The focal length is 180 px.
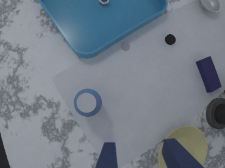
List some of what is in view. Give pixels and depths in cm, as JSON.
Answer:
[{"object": "tray", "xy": [85, 9], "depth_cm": 43.6}, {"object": "block", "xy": [208, 74], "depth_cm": 43.1}, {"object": "plate", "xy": [189, 142], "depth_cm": 42.6}, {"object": "bottle", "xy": [87, 102], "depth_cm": 26.1}, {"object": "cap", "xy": [170, 39], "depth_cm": 44.2}, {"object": "coin", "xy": [125, 46], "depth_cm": 43.6}]

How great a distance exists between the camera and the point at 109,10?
0.442 m

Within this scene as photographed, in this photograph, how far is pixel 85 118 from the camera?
410 mm

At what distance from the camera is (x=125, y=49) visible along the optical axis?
0.435 meters

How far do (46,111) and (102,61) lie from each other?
0.186 meters

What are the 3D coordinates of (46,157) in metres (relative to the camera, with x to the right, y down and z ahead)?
(-0.164, 0.183, 0.390)

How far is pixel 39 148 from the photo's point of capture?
39.1 centimetres

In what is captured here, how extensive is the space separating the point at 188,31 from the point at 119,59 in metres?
0.225

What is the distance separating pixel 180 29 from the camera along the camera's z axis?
46.1 centimetres

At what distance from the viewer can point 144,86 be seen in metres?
0.432

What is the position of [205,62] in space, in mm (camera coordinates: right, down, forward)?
(255, -61, 433)

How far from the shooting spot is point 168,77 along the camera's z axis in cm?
44.1

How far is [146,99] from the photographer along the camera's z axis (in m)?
0.429
